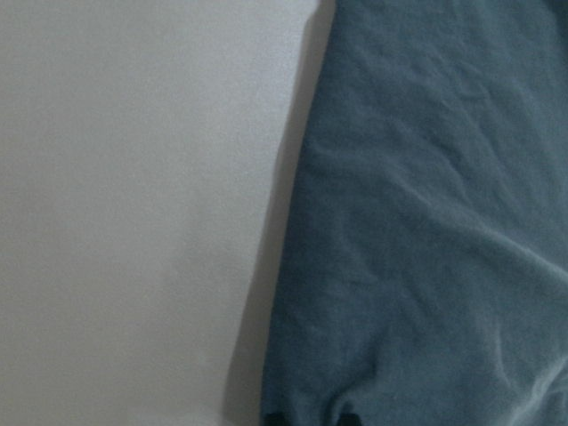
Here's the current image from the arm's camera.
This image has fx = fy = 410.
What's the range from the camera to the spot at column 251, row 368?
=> 0.158 m
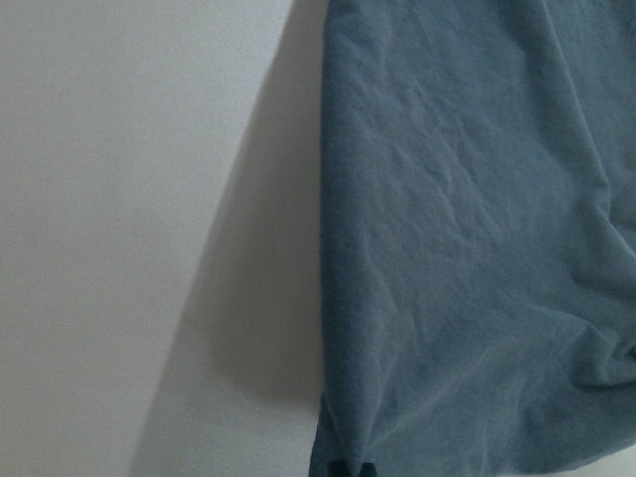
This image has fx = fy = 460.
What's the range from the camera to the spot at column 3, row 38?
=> 0.158 m
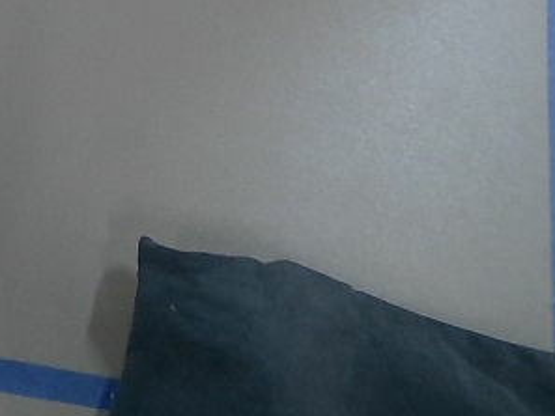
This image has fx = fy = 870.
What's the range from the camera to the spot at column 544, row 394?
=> 0.317 m
